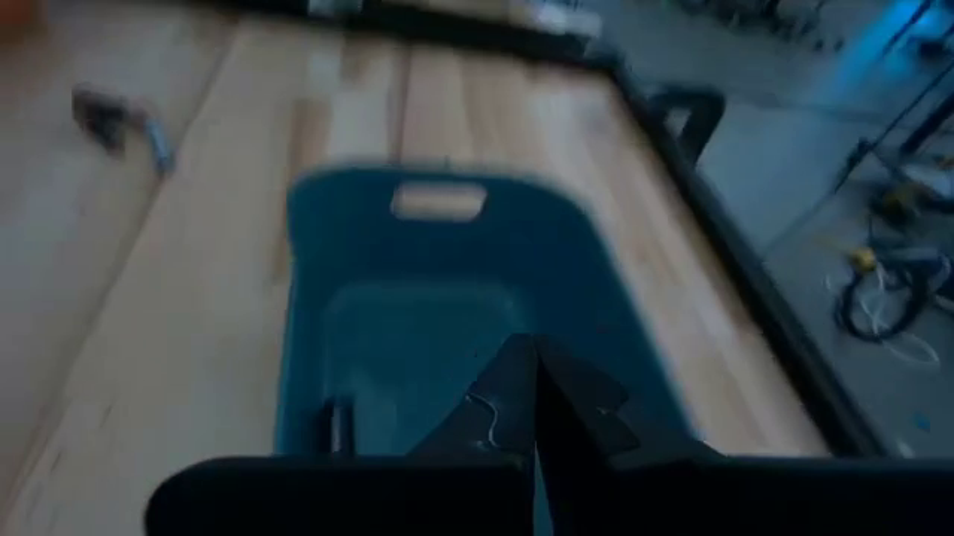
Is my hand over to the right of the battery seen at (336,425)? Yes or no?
Yes.
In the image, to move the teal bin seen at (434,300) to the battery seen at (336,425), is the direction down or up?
Down.
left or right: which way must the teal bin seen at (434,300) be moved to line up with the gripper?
Right.
